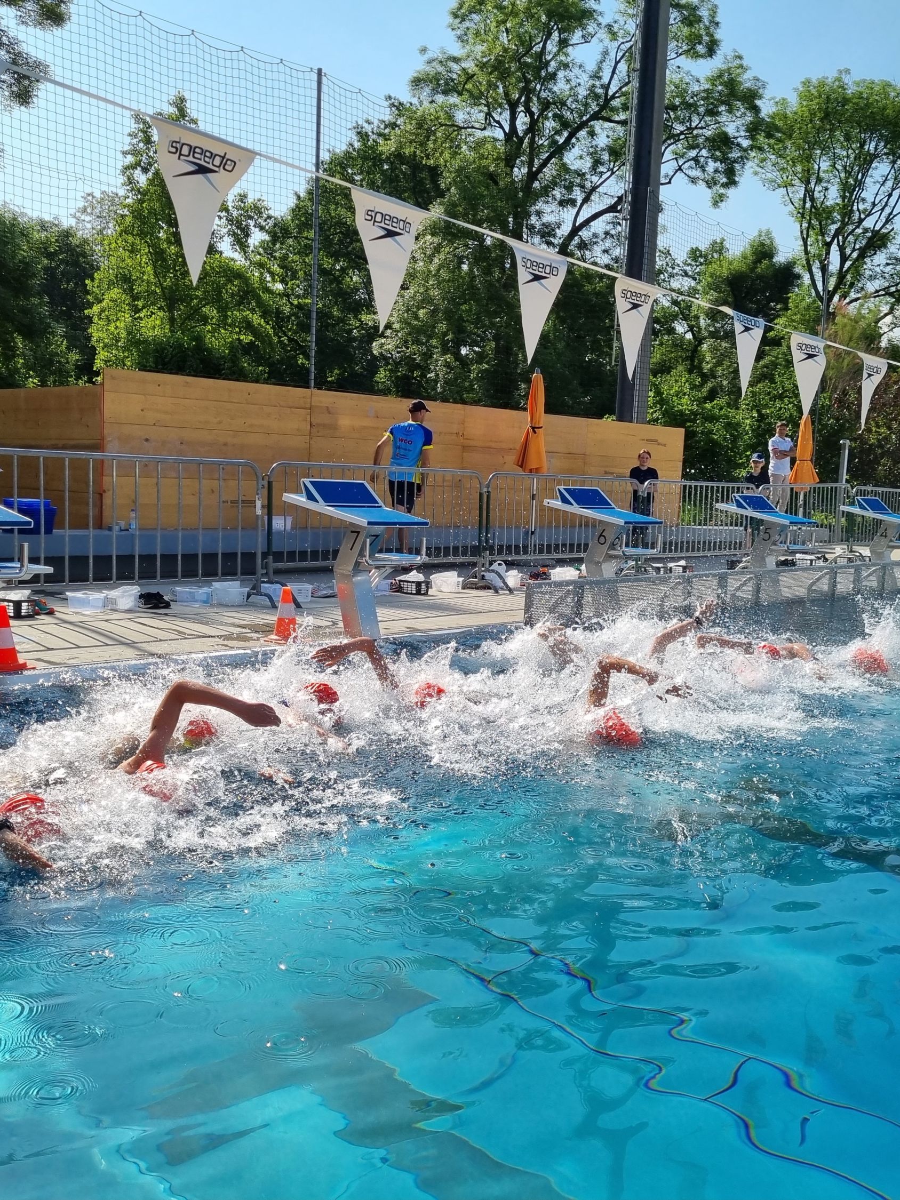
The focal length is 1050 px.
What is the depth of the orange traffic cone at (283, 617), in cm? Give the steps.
Endpoints: (290, 587), (280, 642)
True span ~ 36.9 cm
Apparent span = sqrt((290 - 280)**2 + (642 - 587)**2) = 56 px
Distance = focal length * true span / apparent span = 1050 * 36.9 / 56 = 691.9 cm
